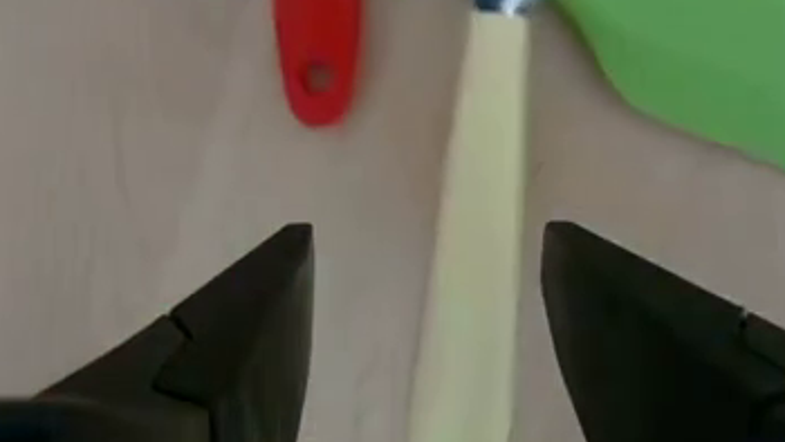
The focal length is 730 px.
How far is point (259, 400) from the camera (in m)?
0.07
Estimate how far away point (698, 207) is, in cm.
15.1
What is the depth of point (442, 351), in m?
0.16
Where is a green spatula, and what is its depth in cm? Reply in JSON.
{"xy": [768, 45], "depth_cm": 14.0}
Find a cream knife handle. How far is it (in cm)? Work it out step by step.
Pixel: (469, 315)
Edge pixels: (434, 268), (519, 274)
Span in pixels = sqrt((519 - 434)**2 + (274 - 268)**2) = 85 px
Physical span ~ 1.8 cm
Distance from the camera = focal length * physical span / span in pixels = 730 * 1.8 / 85 = 15.5 cm
